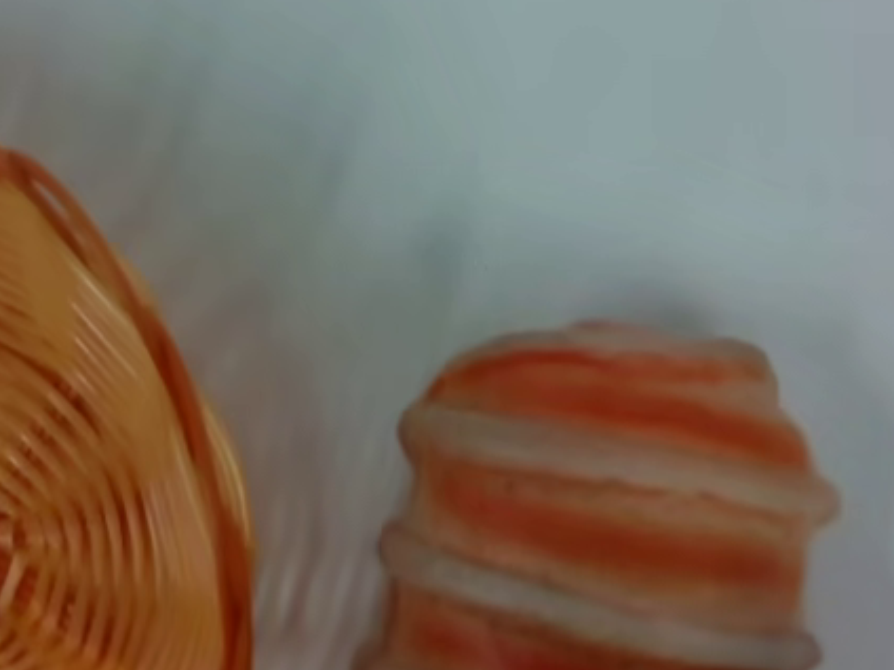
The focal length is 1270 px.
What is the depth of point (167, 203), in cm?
23.3
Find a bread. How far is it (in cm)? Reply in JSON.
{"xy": [606, 557], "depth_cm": 17.4}
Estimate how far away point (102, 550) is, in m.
0.211
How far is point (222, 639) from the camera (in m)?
0.191
